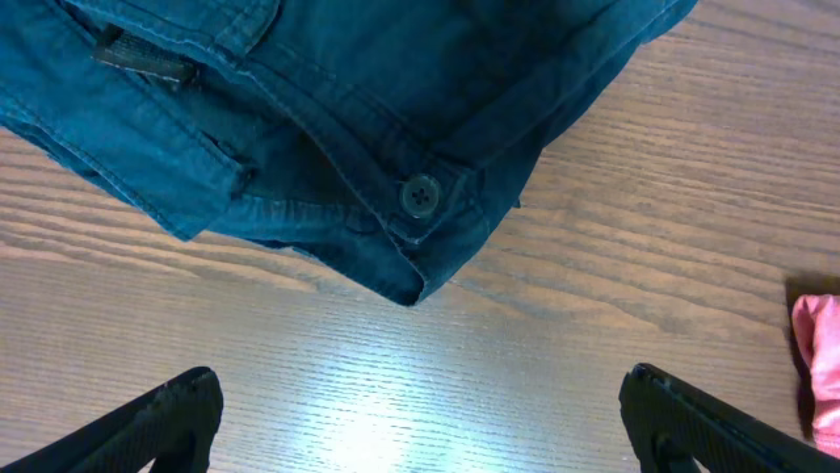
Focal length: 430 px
How far to the side of the end effector does the dark navy denim garment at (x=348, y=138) lie? Tell me briefly.
About 1.1 in left.
How far to the side of the end effector does the red cloth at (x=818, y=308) lie? Tell me briefly.
About 9.8 in right.
From what the wrist cam shows, up or down to be dead-on the dark navy denim garment? Answer in a sentence.
Go up.
how much further forward from the fingertips to the dark navy denim garment
Answer in a sentence.
The dark navy denim garment is 3.4 in ahead.
